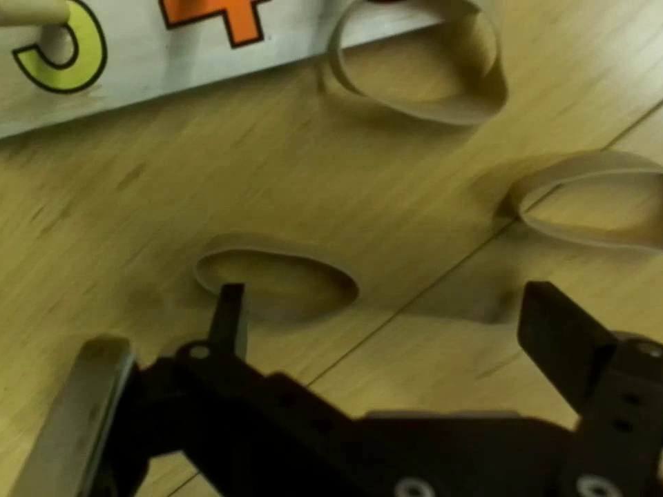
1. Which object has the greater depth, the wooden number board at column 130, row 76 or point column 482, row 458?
The wooden number board at column 130, row 76
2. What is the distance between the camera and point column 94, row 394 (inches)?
Around 3.8 in
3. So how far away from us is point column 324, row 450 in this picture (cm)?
Around 7.8 cm
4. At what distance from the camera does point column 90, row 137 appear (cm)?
Around 15.3 cm
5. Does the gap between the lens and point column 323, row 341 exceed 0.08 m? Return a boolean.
True
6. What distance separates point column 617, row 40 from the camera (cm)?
Around 13.9 cm
